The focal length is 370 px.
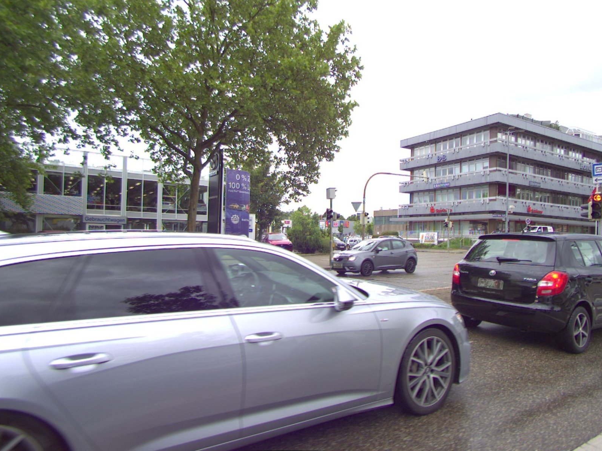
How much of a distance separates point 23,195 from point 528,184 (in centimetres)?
6319

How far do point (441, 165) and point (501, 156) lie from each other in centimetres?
901

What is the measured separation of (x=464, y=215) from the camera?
5640 centimetres

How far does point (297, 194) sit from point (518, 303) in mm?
14200

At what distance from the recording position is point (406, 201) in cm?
6466

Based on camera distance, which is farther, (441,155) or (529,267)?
(441,155)

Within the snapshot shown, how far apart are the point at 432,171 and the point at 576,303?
60236 mm

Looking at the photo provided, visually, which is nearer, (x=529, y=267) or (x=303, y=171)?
(x=529, y=267)

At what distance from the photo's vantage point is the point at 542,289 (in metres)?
4.72

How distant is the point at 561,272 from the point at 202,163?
1411 centimetres

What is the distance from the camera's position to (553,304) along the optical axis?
4.62m

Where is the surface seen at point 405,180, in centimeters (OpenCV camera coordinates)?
(1864, -778, 6732)

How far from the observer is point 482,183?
178 feet

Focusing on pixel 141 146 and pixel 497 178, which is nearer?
pixel 141 146

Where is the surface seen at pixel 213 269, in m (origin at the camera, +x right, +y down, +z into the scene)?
(-0.56, 0.27, 2.35)

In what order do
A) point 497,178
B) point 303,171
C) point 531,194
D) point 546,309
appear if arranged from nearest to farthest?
1. point 546,309
2. point 303,171
3. point 497,178
4. point 531,194

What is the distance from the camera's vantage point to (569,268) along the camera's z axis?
15.2ft

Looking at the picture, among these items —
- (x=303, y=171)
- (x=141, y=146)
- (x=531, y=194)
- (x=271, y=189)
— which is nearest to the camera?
(x=303, y=171)

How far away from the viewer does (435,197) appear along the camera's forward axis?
5942 centimetres

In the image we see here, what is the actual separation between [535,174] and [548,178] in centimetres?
182

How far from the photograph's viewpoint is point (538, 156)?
57.2 m

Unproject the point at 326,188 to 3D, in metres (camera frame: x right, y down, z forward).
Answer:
(1.33, -1.85, 19.36)

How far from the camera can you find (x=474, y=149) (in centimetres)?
5377
